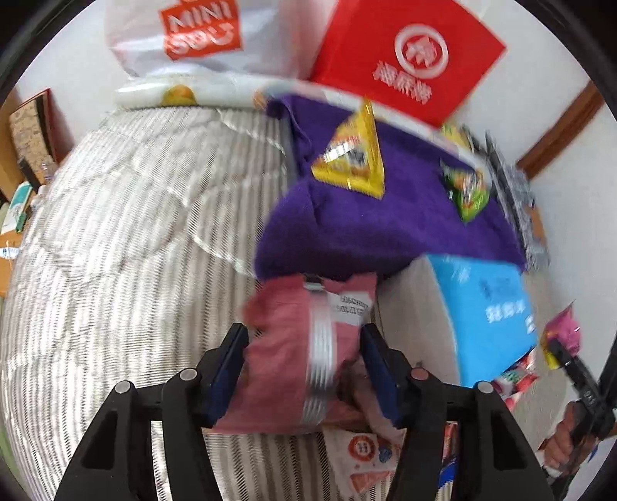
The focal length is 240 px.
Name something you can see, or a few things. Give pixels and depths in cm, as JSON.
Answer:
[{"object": "dusty-pink snack packet", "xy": [292, 346], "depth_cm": 8.9}]

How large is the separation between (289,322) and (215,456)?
0.087 meters

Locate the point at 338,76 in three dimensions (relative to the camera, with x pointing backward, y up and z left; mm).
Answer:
(-244, 263, -47)

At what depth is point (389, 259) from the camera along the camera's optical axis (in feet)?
0.442

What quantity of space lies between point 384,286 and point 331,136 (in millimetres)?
178

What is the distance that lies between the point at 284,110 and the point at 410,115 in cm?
22.5

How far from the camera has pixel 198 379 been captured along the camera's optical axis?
7.0cm

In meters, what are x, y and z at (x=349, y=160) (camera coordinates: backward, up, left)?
(-0.184, 0.091, -0.038)

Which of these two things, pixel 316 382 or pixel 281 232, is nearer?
pixel 316 382

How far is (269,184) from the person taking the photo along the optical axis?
0.184 metres

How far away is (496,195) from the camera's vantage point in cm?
34.4

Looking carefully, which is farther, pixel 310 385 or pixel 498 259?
pixel 498 259

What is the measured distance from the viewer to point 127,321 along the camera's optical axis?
0.106m

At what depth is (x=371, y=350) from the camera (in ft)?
0.305

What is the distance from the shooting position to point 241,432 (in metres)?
0.090

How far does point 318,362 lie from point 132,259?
0.419ft

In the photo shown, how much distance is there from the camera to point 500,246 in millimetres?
254
